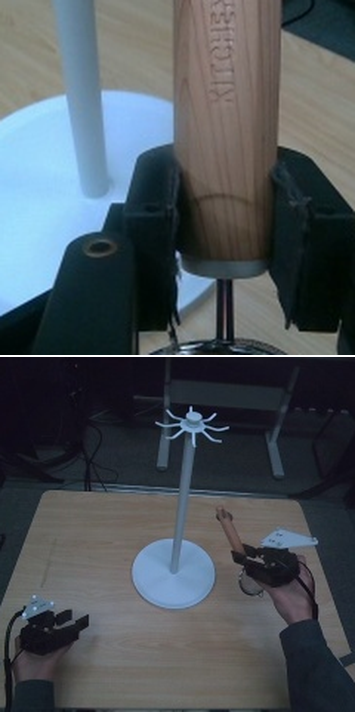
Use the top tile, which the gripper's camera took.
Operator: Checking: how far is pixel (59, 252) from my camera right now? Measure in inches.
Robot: I'd estimate 10.4in.
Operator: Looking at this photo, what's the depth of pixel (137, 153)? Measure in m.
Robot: Close to 0.321m.
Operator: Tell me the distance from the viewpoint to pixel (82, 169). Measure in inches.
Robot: Pixel (82, 169) sits about 10.7in away.
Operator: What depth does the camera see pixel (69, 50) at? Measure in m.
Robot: Around 0.204m.
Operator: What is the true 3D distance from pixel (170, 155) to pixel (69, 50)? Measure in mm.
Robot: Estimated: 126mm.
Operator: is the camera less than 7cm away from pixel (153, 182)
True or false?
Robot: false
